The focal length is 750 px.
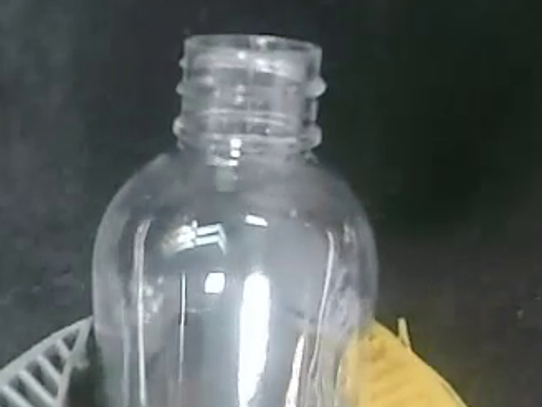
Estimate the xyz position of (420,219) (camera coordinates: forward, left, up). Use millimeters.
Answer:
(142, -27, -3)

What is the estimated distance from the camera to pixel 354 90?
129 millimetres

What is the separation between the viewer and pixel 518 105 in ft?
0.44

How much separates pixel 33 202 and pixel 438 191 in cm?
7.2

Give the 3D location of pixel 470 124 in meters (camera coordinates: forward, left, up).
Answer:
(0.134, -0.034, 0.013)

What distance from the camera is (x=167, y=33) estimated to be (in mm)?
120

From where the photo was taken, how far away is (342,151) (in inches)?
5.26

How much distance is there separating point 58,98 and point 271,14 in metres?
0.04

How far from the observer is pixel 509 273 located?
150 mm

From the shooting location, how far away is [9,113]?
122 mm

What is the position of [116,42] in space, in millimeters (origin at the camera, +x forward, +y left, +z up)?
(120, 25, 26)

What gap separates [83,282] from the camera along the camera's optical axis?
0.14 meters

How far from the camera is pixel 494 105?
133 millimetres

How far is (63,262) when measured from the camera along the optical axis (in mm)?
135

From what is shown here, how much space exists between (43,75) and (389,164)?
0.201 feet

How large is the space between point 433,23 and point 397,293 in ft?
0.17
